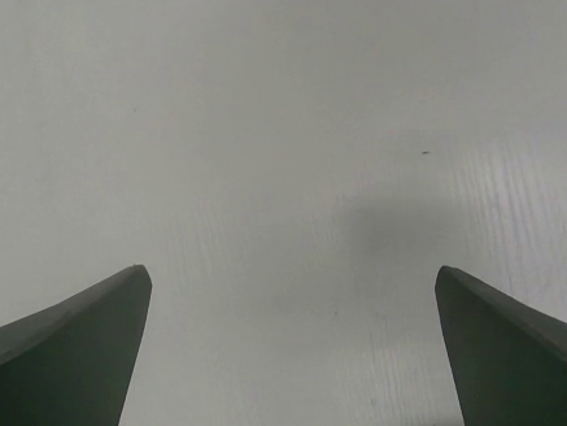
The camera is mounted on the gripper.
Input: How far is the spot at pixel x=56, y=175 from where the picture was taken?
a: 129.9 centimetres
b: 72.4 centimetres
c: 40.3 centimetres
d: 22.4 centimetres
Output: c
Input: For the log: distance between the spot at pixel x=56, y=175 and the spot at pixel x=461, y=12?
a: 32.0 centimetres
b: 21.1 centimetres
Output: a
Input: The spot at pixel x=513, y=138 is how far from the camera?
a: 31.3 centimetres
b: 52.1 centimetres
Output: a
